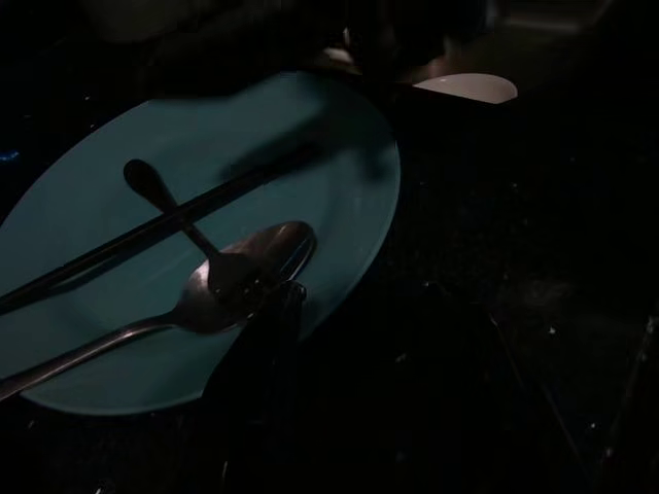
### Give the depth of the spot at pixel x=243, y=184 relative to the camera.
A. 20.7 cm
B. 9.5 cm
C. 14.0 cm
A

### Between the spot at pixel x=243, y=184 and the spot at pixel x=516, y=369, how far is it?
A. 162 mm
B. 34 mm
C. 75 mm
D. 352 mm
A

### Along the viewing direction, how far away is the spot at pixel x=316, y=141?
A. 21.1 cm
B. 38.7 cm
A

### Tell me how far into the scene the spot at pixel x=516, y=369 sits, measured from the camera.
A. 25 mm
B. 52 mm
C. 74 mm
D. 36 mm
C

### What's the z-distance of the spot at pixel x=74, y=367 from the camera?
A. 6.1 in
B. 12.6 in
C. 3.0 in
A

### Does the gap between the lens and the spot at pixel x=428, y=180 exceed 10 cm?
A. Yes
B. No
A

